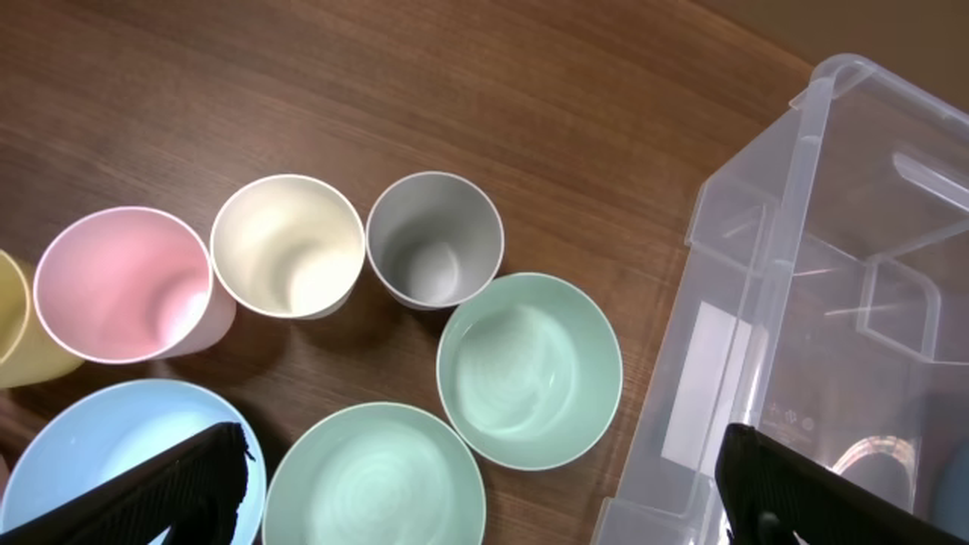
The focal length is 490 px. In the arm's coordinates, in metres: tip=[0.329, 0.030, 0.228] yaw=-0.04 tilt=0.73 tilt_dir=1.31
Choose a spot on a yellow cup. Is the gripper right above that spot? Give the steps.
Yellow cup: at (35, 361)
Spot straight below the gripper: (414, 417)
Gap right in the picture ≈ -0.186 m
Gap up in the picture ≈ 0.026 m
Picture right, in the arm's axes = (cos(yaw), sin(yaw)) = (cos(-0.04), sin(-0.04)) = (0.999, -0.040)
Picture up, in the arm's axes = (-sin(yaw), cos(yaw)) = (0.040, 0.999)
Move = gap right * picture right + gap up * picture up = -0.186 * (0.999, -0.040) + 0.026 * (0.040, 0.999) = (-0.185, 0.033) m
Goal = tip + move = (0.329, 0.030) + (-0.185, 0.033) = (0.144, 0.063) m
Distance to move = sqrt((-0.185)^2 + 0.033^2) = 0.188 m
Lined up (within 0.02 m)? 0.188 >= 0.02, so no
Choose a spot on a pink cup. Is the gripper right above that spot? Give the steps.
Pink cup: at (137, 305)
Spot straight below the gripper: (414, 417)
Gap right in the picture ≈ -0.168 m
Gap up in the picture ≈ 0.063 m
Picture right, in the arm's axes = (cos(yaw), sin(yaw)) = (cos(-0.04), sin(-0.04)) = (0.999, -0.040)
Picture up, in the arm's axes = (-sin(yaw), cos(yaw)) = (0.040, 0.999)
Move = gap right * picture right + gap up * picture up = -0.168 * (0.999, -0.040) + 0.063 * (0.040, 0.999) = (-0.165, 0.070) m
Goal = tip + move = (0.329, 0.030) + (-0.165, 0.070) = (0.164, 0.100) m
Distance to move = sqrt((-0.165)^2 + 0.070^2) = 0.179 m
Lined up (within 0.02 m)? 0.179 >= 0.02, so no
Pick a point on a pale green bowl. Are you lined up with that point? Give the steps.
Pale green bowl: at (530, 358)
Spot straight below the gripper: (414, 417)
Gap right in the picture ≈ 0.082 m
Gap up in the picture ≈ 0.039 m
Picture right, in the arm's axes = (cos(yaw), sin(yaw)) = (cos(-0.04), sin(-0.04)) = (0.999, -0.040)
Picture up, in the arm's axes = (-sin(yaw), cos(yaw)) = (0.040, 0.999)
Move = gap right * picture right + gap up * picture up = 0.082 * (0.999, -0.040) + 0.039 * (0.040, 0.999) = (0.083, 0.036) m
Goal = tip + move = (0.329, 0.030) + (0.083, 0.036) = (0.412, 0.066) m
Distance to move = sqrt(0.083^2 + 0.036^2) = 0.090 m
Lined up (within 0.02 m)? 0.090 >= 0.02, so no
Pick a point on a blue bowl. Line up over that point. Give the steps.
Blue bowl: at (143, 415)
Spot straight below the gripper: (414, 417)
Gap right in the picture ≈ -0.157 m
Gap up in the picture ≈ -0.001 m
Picture right, in the arm's axes = (cos(yaw), sin(yaw)) = (cos(-0.04), sin(-0.04)) = (0.999, -0.040)
Picture up, in the arm's axes = (-sin(yaw), cos(yaw)) = (0.040, 0.999)
Move = gap right * picture right + gap up * picture up = -0.157 * (0.999, -0.040) + (-0.001) * (0.040, 0.999) = (-0.157, 0.005) m
Goal = tip + move = (0.329, 0.030) + (-0.157, 0.005) = (0.172, 0.035) m
Distance to move = sqrt((-0.157)^2 + 0.005^2) = 0.157 m
Lined up already (within 0.02 m)? 0.157 >= 0.02, so no
